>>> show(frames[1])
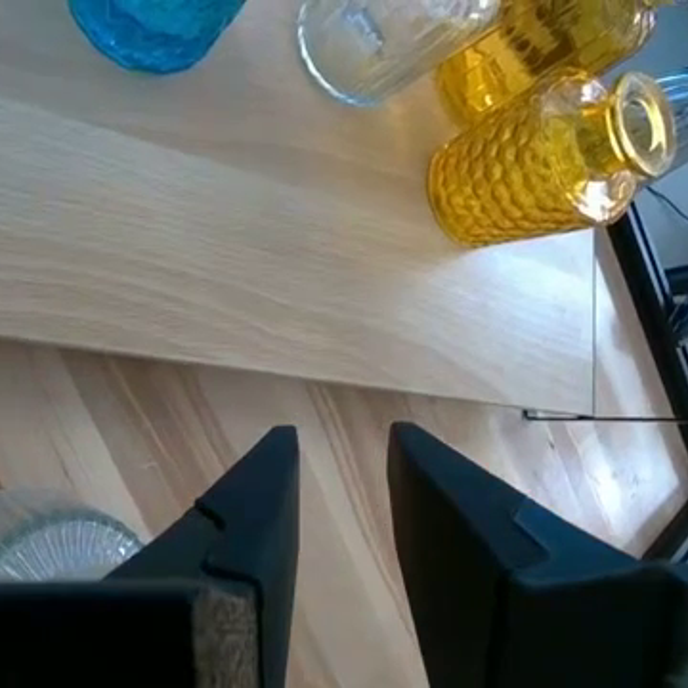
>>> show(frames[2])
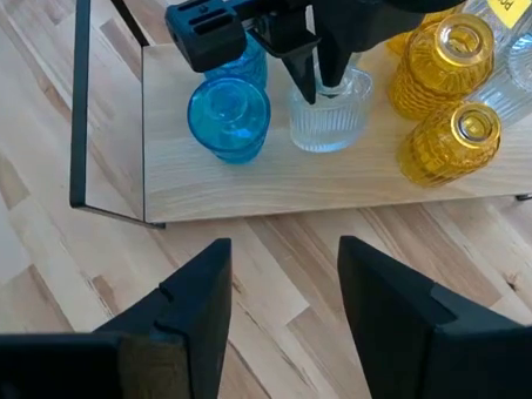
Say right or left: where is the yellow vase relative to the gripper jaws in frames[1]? Right.
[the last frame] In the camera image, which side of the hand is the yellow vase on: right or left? Right.
